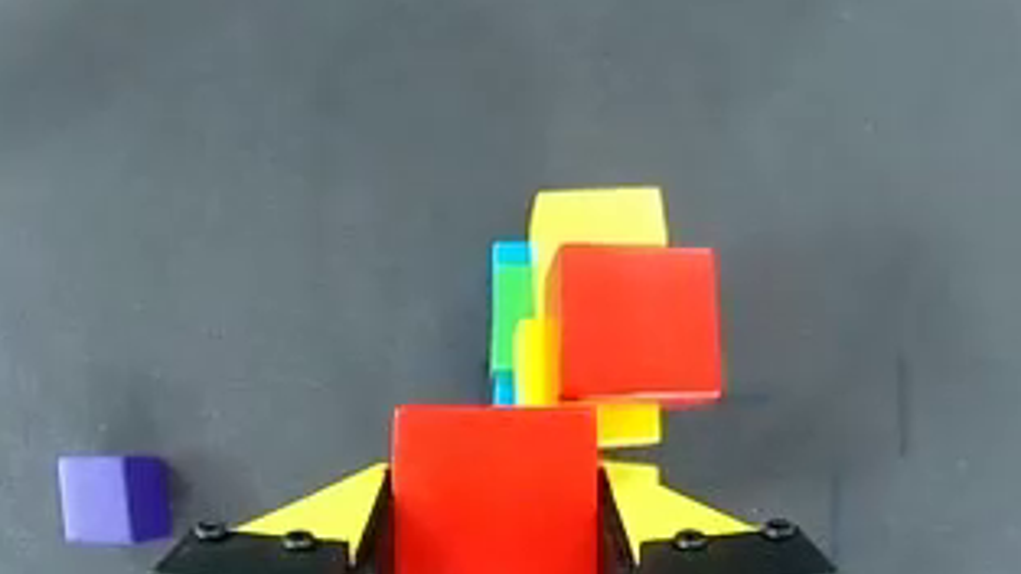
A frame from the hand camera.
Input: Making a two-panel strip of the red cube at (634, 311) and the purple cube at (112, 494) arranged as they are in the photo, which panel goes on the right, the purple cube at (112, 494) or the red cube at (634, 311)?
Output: The red cube.
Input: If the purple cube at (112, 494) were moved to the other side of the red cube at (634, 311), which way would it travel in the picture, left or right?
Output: Right.
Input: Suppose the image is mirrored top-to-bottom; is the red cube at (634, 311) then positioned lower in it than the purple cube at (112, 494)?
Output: Yes.
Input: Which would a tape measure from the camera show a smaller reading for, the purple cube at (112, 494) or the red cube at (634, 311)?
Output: The red cube.
